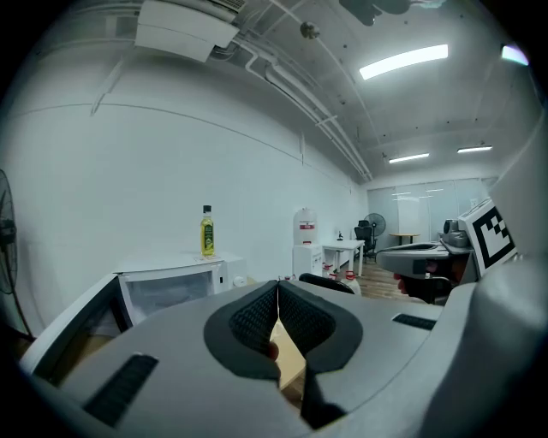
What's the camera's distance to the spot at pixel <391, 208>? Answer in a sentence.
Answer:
Its depth is about 3.58 metres.
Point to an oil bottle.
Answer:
<206, 231>
